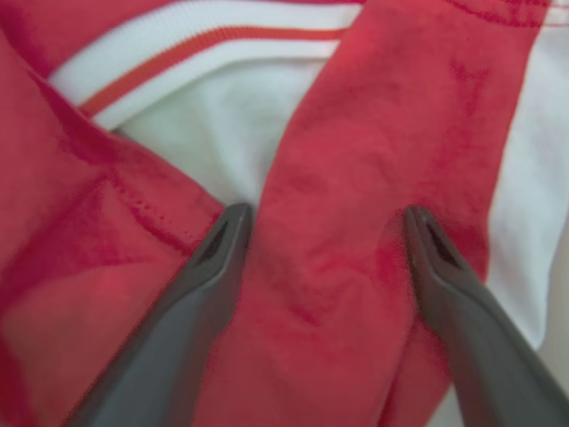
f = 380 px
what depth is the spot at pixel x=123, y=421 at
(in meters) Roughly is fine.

I'd estimate 0.06 metres.

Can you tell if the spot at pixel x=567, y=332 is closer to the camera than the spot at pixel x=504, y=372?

no

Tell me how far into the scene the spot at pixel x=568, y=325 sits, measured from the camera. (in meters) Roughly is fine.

About 0.09 metres.

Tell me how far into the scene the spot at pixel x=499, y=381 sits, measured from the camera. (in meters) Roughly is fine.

0.06 metres or so.

